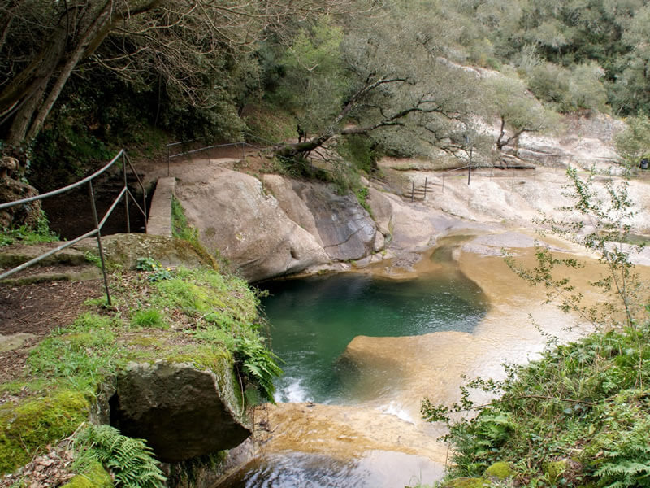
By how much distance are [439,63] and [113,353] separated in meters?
16.9

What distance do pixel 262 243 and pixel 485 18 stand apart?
43771 millimetres

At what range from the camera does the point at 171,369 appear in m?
3.84

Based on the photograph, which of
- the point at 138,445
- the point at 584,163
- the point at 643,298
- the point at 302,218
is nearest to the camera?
the point at 138,445

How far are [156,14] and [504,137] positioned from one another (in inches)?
1077

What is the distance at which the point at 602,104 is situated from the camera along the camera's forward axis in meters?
34.9

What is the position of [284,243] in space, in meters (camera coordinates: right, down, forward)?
(-1.28, -0.01, 14.09)

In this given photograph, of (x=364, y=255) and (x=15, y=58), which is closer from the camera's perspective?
(x=15, y=58)

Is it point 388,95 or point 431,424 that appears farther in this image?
point 388,95

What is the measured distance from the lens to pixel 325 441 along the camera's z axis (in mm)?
6777

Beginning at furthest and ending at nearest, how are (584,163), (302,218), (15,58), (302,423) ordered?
(584,163) > (302,218) > (15,58) > (302,423)

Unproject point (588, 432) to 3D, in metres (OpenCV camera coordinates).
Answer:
(2.38, 1.70, 3.99)

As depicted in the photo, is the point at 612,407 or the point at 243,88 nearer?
the point at 612,407

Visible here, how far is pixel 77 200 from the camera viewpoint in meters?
10.8

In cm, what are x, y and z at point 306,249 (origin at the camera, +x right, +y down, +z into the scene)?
(-62, 18, 1486)

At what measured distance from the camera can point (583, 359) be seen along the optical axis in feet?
17.2

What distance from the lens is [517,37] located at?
4288 cm

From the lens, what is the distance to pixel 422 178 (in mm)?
25672

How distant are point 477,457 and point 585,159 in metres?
31.1

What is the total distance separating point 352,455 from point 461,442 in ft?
6.29

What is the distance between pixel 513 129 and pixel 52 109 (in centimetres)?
2859

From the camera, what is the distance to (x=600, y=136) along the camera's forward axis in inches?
1292

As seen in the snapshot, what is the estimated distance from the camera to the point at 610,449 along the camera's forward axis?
3.46m
